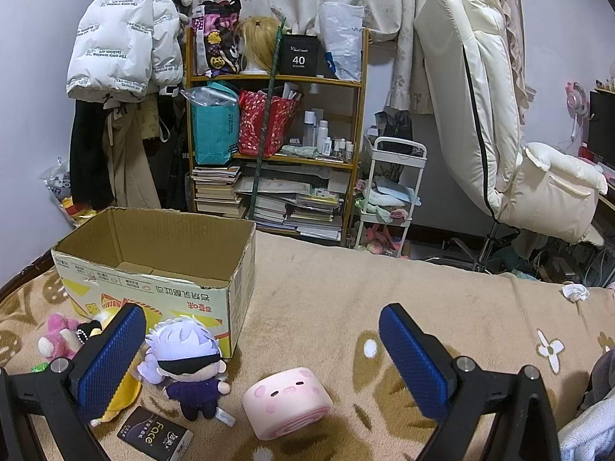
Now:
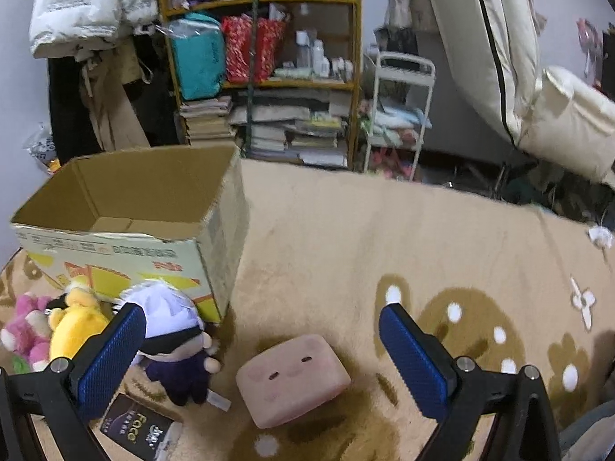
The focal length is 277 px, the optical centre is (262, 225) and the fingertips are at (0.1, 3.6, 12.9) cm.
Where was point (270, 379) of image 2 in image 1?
[271, 396]
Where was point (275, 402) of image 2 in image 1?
[274, 414]
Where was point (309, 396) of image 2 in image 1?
[301, 412]
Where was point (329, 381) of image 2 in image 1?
[317, 402]
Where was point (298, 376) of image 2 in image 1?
[293, 395]
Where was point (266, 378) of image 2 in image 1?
[268, 395]
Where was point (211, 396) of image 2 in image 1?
[219, 413]
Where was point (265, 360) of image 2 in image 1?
[268, 382]
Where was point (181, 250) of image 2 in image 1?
[214, 296]
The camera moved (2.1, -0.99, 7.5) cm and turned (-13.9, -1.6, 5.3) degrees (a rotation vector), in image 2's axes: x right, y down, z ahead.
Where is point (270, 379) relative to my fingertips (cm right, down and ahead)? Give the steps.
In image 1: (271, 396)
Lens distortion: too large to triangulate
Depth by eye ≈ 17.0 cm
Right of the camera ≈ 0.5 cm
Down from the camera ≈ 10.7 cm
From the fingertips = (right, down, depth) - fingertips = (0.5, 10.7, 17.0) - (0.1, 3.6, 12.9) = (0.4, 7.1, 4.1) cm
Is that point where the fingertips would close? no
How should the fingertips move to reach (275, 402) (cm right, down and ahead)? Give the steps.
In image 1: (274, 414)
Lens distortion: too large to triangulate
Depth by eye ≈ 16.0 cm
Right of the camera ≈ 0.8 cm
Down from the camera ≈ 12.0 cm
From the fingertips = (right, down, depth) - fingertips = (0.8, 12.0, 16.0) - (0.1, 3.6, 12.9) = (0.7, 8.4, 3.1) cm
Is that point where the fingertips would close? no
